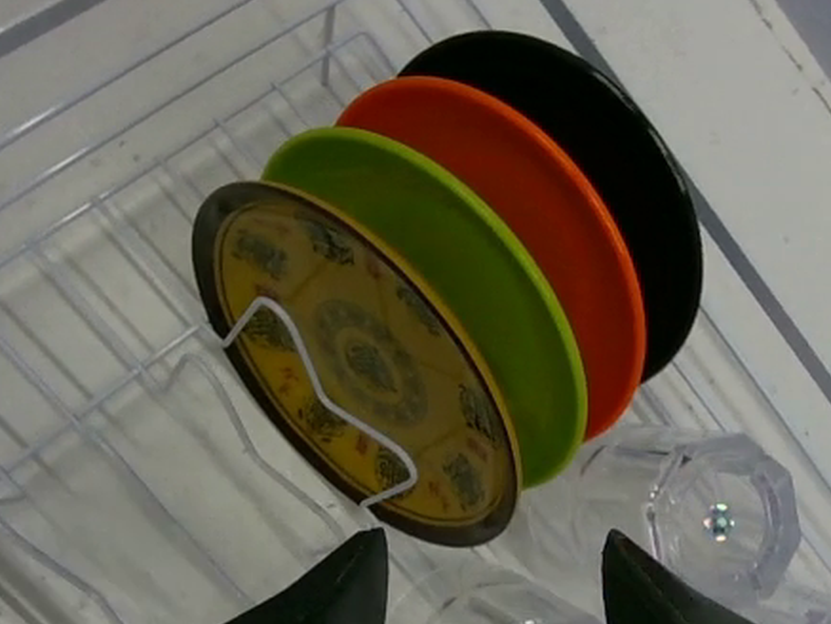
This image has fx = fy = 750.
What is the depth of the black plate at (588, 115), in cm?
25.1
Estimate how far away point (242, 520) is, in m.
0.320
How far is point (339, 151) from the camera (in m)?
0.228
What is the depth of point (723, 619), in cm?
9.6
